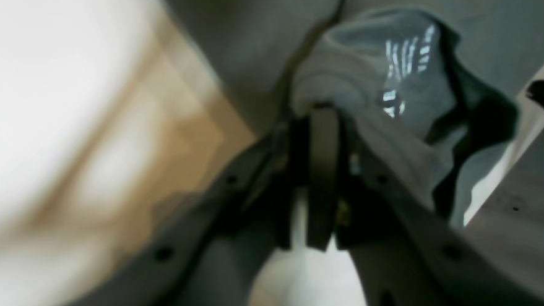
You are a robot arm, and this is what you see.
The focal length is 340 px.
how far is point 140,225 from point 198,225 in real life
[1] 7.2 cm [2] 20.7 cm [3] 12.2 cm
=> 1
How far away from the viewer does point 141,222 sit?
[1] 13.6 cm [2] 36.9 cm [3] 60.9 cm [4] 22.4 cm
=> 1
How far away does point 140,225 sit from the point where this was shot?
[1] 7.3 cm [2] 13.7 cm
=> 2
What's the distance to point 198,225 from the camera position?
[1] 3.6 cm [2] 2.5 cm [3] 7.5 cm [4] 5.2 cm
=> 3
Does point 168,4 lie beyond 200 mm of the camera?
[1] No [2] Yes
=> 1
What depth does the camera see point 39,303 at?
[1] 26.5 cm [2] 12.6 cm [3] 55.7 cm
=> 2
